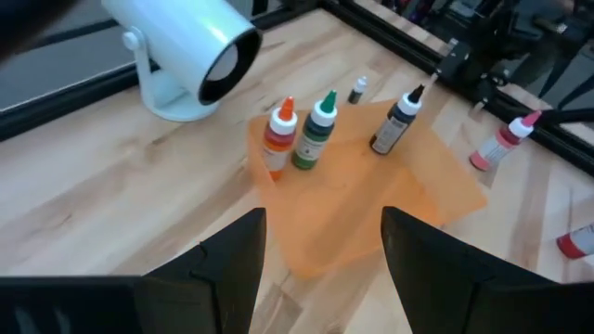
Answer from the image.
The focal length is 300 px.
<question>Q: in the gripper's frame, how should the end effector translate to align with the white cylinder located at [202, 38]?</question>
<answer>Left by 0.11m and up by 0.08m</answer>
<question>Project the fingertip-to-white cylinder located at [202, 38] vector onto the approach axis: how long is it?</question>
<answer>0.23m</answer>
